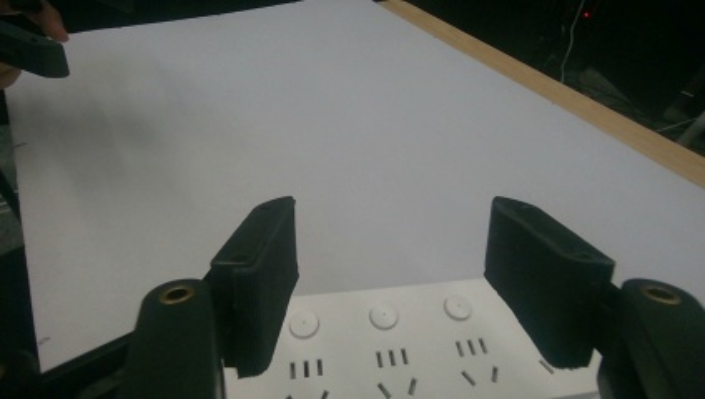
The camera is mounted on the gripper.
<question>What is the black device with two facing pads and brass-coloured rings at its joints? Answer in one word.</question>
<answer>Gripper</answer>
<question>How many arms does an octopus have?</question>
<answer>An octopus has eight arms.</answer>
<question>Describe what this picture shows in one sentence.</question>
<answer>A black gripper is open over a white power strip on a white surface with a wooden edge, and part of a hand holding a dark object is visible at the upper left.</answer>
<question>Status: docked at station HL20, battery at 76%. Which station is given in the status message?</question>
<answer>The station is HL20.</answer>
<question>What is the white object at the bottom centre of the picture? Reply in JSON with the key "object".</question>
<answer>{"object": "power strip"}</answer>
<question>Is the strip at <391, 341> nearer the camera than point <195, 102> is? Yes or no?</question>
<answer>Yes.</answer>
